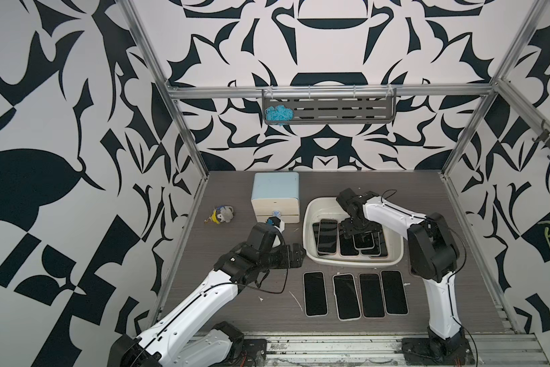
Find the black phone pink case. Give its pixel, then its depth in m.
(315, 300), 0.849 m
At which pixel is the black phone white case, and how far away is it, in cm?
(370, 284), 88.2 cm
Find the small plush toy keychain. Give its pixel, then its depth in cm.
(223, 214), 100.9 cm
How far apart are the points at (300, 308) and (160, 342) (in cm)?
48.7
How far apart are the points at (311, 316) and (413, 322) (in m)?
0.326
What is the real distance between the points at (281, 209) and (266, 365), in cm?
49.7
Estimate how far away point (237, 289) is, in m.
0.543
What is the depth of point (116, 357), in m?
0.397
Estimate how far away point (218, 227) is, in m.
1.021
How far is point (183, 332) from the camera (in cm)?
43.7
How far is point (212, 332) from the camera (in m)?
0.635
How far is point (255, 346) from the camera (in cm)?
75.9
